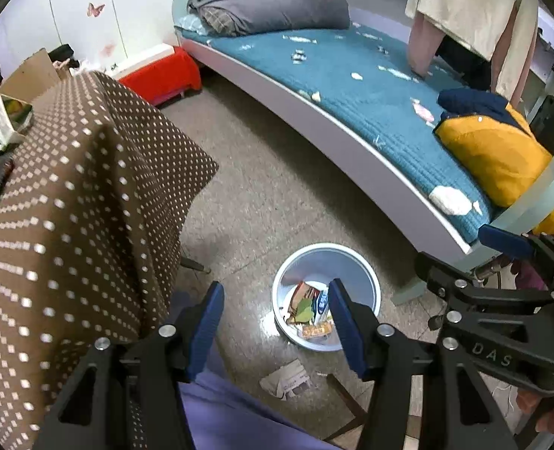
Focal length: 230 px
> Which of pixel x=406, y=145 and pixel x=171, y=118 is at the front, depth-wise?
pixel x=406, y=145
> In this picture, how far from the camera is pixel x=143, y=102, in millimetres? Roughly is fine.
268 millimetres
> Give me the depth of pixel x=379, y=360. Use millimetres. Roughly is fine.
61 millimetres
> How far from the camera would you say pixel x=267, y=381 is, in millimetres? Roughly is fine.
589 millimetres
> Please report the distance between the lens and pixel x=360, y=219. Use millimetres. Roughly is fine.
865 millimetres
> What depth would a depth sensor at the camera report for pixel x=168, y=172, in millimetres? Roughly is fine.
356 millimetres
